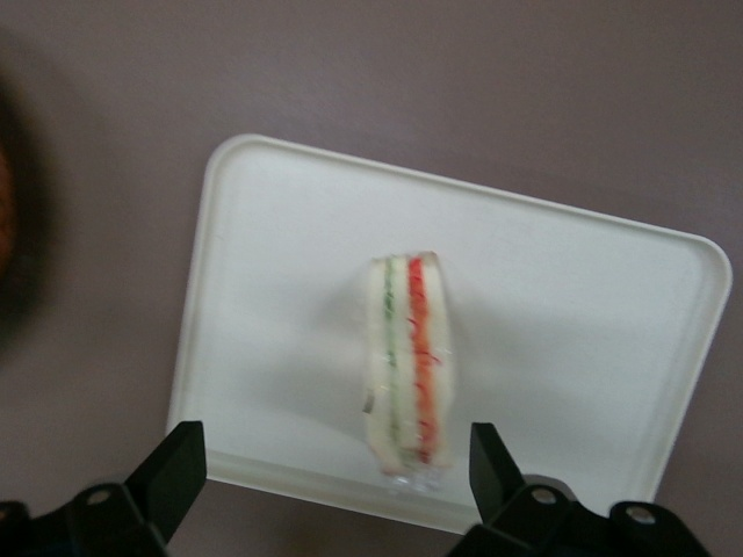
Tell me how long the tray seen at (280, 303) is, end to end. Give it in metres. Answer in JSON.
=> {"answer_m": 0.392}
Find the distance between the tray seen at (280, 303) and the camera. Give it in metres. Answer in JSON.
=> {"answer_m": 0.341}
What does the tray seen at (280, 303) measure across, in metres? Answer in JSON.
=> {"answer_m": 0.273}
